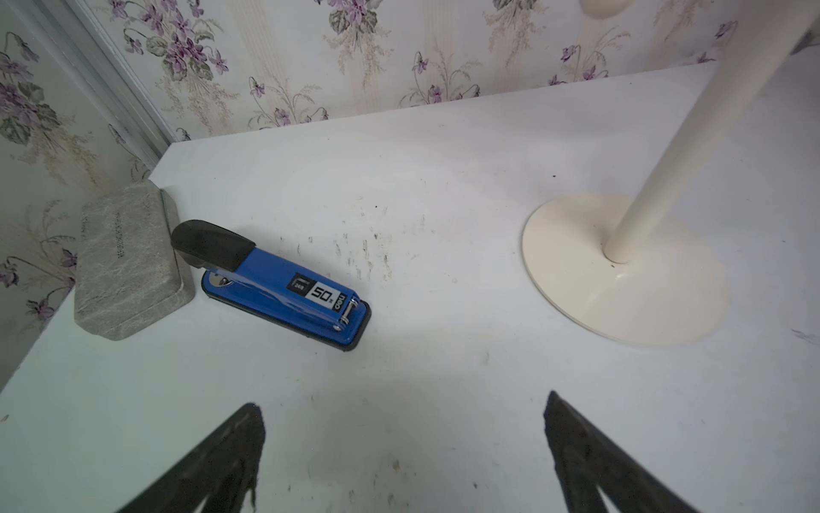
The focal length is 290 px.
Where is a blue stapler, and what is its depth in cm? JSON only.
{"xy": [284, 293], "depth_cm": 18.9}
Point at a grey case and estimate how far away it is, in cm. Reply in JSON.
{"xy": [124, 257], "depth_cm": 23.8}
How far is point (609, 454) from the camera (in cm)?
6.8
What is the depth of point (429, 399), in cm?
18.1
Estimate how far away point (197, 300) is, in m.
0.244
